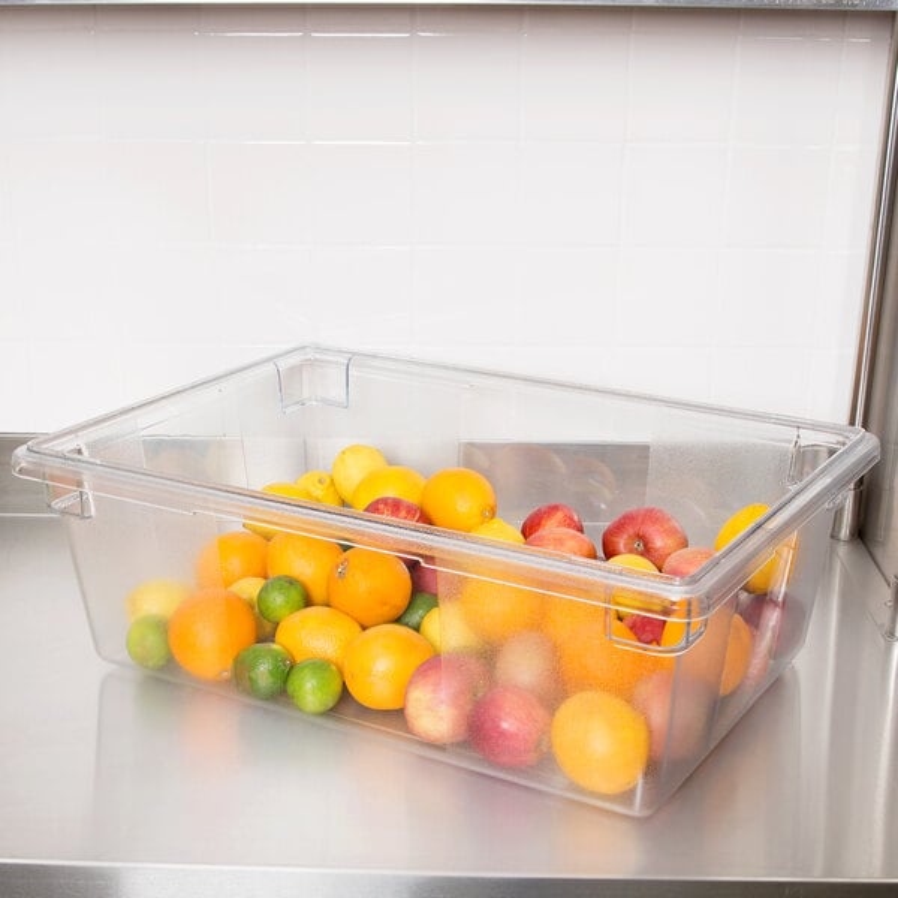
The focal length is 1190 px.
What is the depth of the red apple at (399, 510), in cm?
103.4
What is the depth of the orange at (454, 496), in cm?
106.2
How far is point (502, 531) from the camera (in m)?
0.987
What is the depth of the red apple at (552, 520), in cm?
103.3
